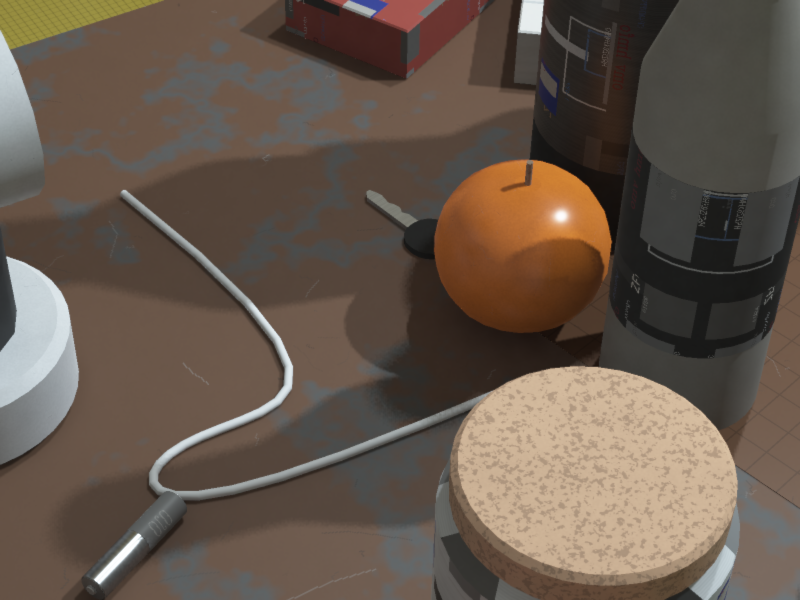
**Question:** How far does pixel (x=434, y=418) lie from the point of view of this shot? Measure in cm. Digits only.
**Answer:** 60.9

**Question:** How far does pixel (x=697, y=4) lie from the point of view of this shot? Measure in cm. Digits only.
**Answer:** 50.9

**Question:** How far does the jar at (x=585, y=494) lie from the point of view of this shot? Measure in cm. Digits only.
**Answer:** 45.5

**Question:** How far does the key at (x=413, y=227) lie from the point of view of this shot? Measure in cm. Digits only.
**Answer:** 68.6

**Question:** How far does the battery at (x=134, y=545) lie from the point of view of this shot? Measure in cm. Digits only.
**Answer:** 55.7

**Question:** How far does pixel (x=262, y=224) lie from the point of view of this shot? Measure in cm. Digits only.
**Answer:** 69.1

